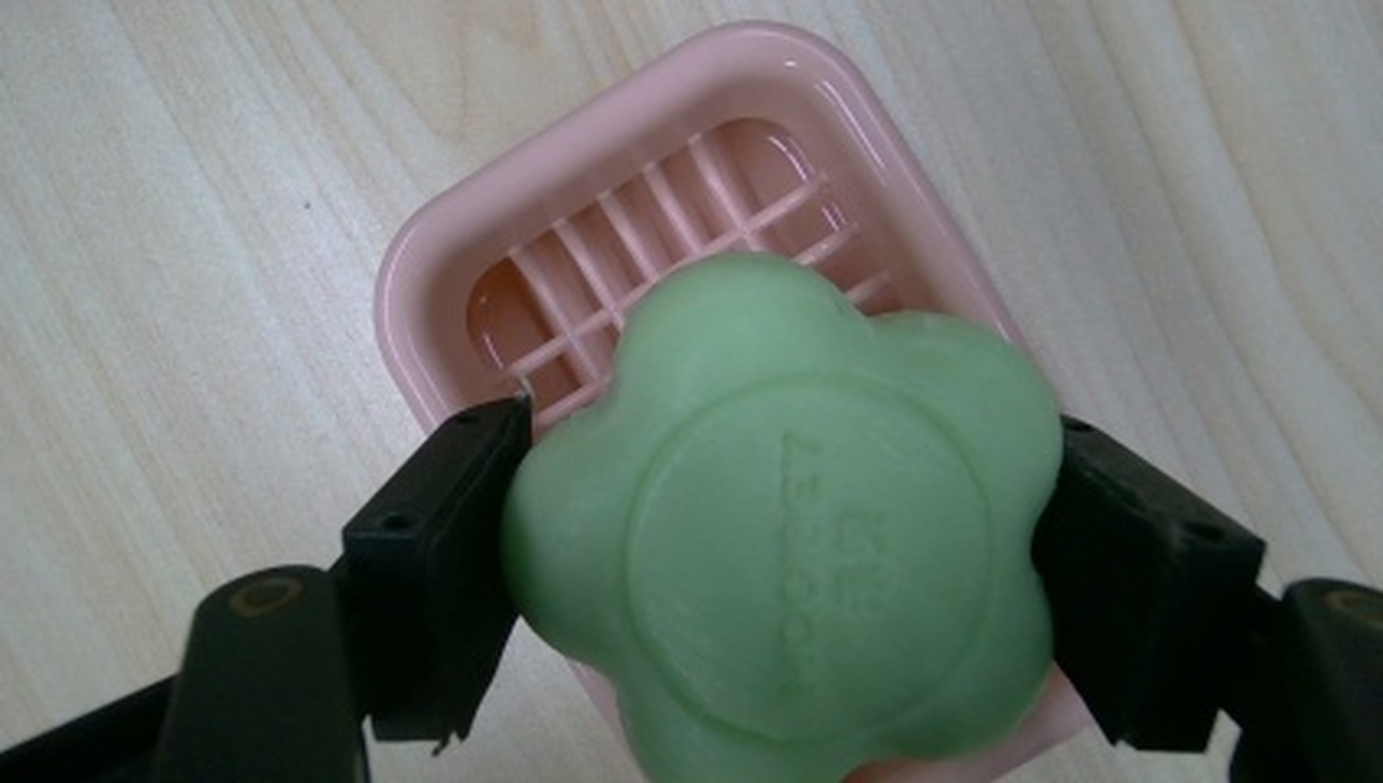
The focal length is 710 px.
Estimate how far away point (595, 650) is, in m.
0.075
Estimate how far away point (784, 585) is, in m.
0.069
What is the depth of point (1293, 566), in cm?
13.9
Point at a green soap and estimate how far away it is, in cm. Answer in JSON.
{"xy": [771, 517], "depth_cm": 6.9}
